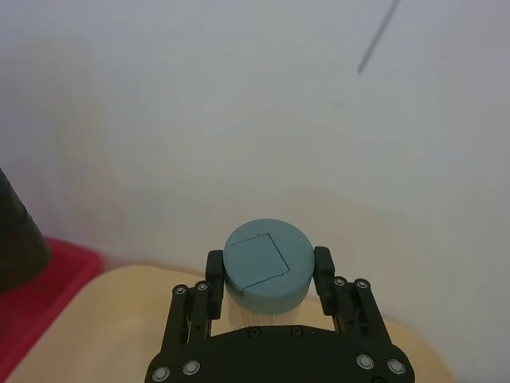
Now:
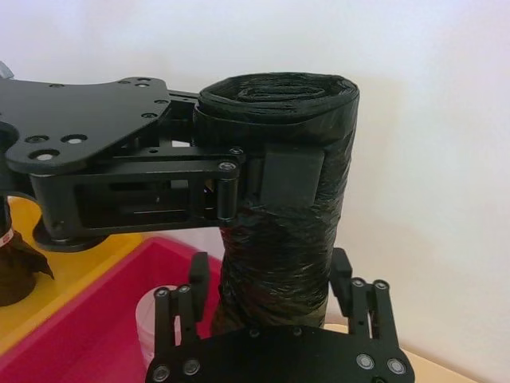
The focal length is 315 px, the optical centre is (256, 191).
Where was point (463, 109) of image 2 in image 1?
[160, 60]
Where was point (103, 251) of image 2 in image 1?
out of view
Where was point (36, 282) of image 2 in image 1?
out of view
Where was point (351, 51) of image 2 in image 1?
[67, 14]
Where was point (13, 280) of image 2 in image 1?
out of view
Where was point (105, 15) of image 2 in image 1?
out of view
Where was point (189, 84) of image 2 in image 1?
out of view
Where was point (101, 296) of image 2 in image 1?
out of view
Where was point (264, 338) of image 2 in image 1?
on the gripper
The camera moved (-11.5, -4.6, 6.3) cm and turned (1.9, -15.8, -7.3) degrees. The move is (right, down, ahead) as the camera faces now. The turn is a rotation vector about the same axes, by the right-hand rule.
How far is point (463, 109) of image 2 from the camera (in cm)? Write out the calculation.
Same point in image 1: (160, 60)
Lens distortion: small
Corrected for the turn = (160, 60) rotated by (-1.9, 15.8, 7.3) degrees = (266, 71)
Parallax in x = 266 - 463 = -197 px
Pixels from centre = 266 - 256 = 10 px
Depth = (focal length × move right - pixels from centre × move ahead) / parallax = (315 × (-11.5) - 10 × 6.3) / (-197) = (-3622.5 - 63) / (-197) = -3685.5 / (-197) = 18.7 cm
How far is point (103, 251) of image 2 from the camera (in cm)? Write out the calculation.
Same point in image 1: out of view, so can't triangulate
Depth ≈ 39.0 cm
